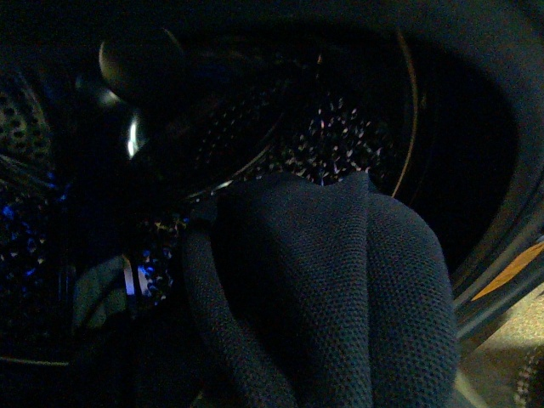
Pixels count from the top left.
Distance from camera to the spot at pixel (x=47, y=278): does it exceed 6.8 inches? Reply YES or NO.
YES
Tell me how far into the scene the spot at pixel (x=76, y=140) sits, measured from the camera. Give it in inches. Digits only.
17.8
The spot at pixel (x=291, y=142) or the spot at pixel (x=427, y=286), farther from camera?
spot at pixel (x=291, y=142)
